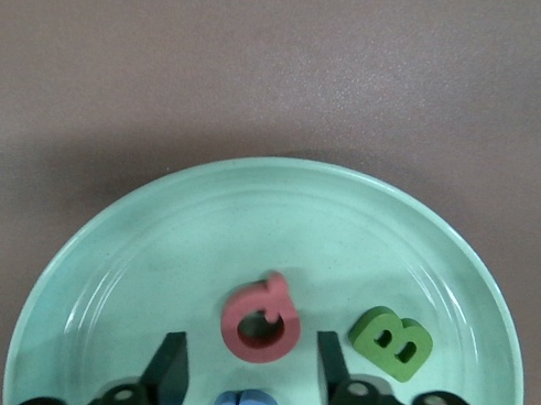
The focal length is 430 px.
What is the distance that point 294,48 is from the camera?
165mm

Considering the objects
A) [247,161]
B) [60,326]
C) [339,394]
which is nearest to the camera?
[339,394]

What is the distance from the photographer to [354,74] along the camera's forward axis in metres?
0.167

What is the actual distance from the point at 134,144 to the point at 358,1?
10.4cm

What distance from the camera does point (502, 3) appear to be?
0.163m

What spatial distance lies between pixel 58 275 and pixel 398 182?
0.443ft

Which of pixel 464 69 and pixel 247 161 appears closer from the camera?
pixel 247 161

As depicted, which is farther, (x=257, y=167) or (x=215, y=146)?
(x=215, y=146)

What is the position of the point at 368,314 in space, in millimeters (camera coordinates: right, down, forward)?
(41, 47, 178)

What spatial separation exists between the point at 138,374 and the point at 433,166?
0.499ft

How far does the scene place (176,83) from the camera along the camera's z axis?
16.6 centimetres

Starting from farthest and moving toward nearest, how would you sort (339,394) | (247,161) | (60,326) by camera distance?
(60,326)
(247,161)
(339,394)

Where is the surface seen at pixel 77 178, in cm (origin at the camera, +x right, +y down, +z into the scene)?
(-7.7, -1.0, 17.2)

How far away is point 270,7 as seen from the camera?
16.2 centimetres

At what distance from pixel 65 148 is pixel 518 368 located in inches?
7.66

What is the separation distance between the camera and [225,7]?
16.2 centimetres

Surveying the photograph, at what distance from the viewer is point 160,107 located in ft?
0.551

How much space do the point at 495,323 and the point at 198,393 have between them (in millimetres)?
125

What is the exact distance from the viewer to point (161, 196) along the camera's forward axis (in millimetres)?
154

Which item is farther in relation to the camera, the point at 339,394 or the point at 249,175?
the point at 249,175

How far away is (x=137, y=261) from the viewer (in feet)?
0.568

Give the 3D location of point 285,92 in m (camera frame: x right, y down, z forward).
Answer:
(0.006, -0.043, 0.168)

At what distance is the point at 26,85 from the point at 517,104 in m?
0.195
